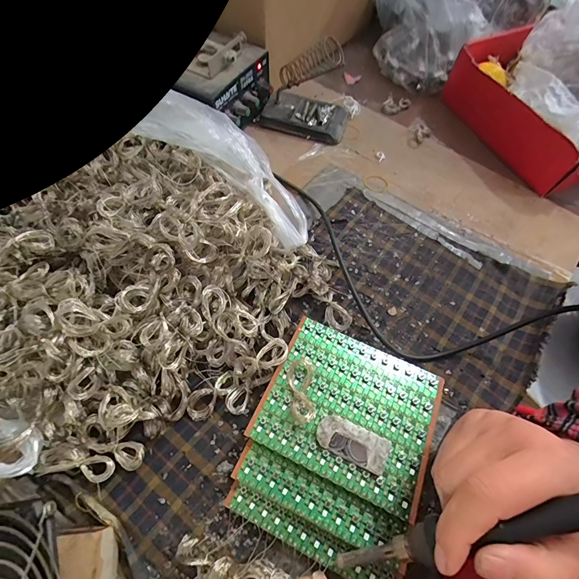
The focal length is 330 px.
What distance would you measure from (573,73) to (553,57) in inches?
1.45

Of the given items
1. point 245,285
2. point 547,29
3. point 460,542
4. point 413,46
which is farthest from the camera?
point 413,46

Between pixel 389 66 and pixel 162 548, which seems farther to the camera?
pixel 389 66

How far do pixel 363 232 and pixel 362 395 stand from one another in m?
0.181

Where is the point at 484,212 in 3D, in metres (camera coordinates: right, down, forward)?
(0.227, -0.089, 0.386)

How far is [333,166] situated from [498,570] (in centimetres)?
38.6

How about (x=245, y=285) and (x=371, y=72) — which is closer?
(x=245, y=285)

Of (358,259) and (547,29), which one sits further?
(547,29)

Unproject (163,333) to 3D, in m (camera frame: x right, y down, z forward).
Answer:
(-0.090, 0.032, 0.239)

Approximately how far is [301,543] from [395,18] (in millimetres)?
662

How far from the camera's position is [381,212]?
0.380m

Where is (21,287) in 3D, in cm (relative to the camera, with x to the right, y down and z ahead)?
(-19.9, -0.1, 24.6)

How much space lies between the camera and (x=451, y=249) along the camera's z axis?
1.181 feet

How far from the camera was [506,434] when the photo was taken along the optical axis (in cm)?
18.8

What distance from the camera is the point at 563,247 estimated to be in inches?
14.48

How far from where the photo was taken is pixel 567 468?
16.3cm

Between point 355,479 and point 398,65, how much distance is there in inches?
21.21

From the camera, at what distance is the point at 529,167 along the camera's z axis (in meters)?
0.398

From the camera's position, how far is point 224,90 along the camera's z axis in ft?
1.200

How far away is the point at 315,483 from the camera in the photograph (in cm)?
23.6

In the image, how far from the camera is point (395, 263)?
1.144 ft

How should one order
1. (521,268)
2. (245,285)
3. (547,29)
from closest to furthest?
(245,285)
(521,268)
(547,29)

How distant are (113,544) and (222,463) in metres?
0.082
